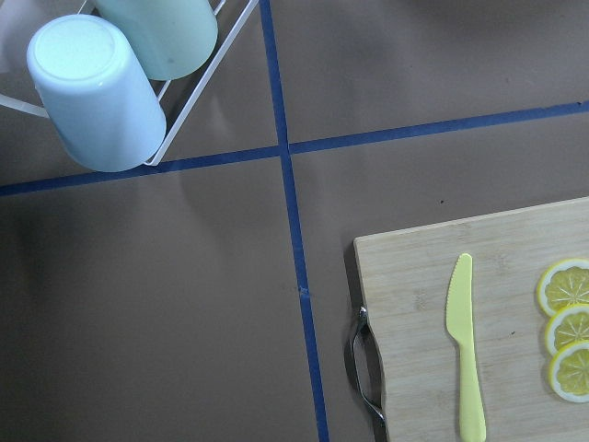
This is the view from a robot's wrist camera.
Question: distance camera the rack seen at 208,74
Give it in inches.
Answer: 15.4

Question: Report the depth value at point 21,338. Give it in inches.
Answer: 16.2

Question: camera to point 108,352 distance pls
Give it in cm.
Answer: 41.1

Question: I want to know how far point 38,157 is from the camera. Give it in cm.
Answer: 40.5

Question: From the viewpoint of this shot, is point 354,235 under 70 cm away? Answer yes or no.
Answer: yes

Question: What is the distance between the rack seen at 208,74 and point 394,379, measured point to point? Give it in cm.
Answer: 32.7

